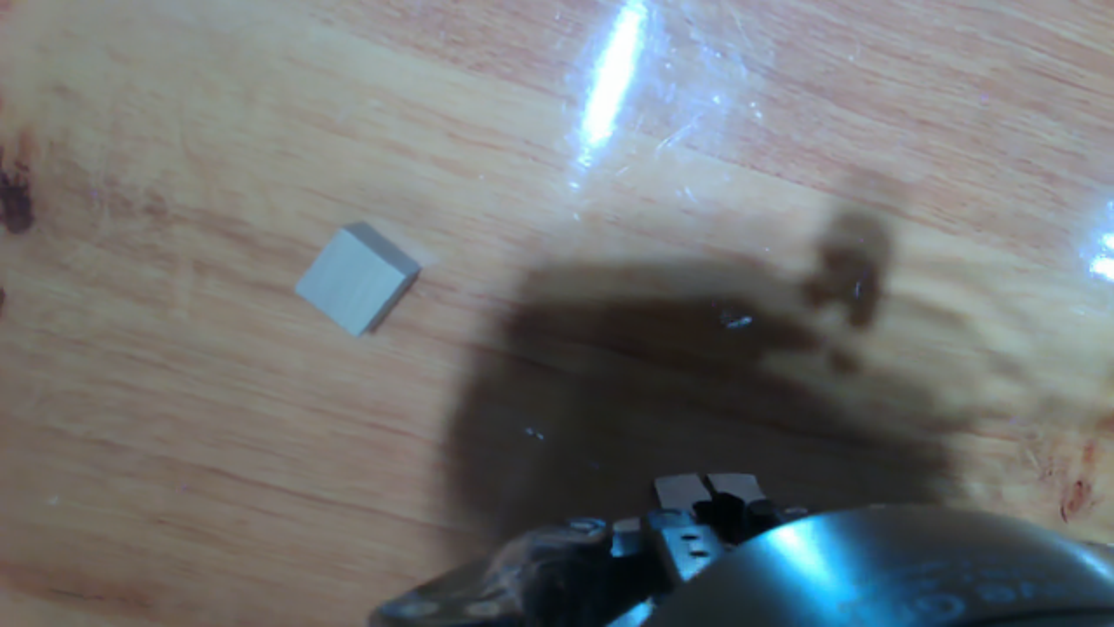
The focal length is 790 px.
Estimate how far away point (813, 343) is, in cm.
31.3
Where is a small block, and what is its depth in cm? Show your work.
Pixel: (357, 279)
Edge pixels: (330, 314), (388, 240)
Apparent size = sqrt((388 - 330)^2 + (314 - 240)^2) = 94 px
Actual size ≈ 3.5 cm
Distance from the camera = focal length * actual size / apparent size = 790 * 3.5 / 94 = 29.4 cm
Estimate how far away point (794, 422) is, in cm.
31.9
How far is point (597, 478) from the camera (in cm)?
32.7
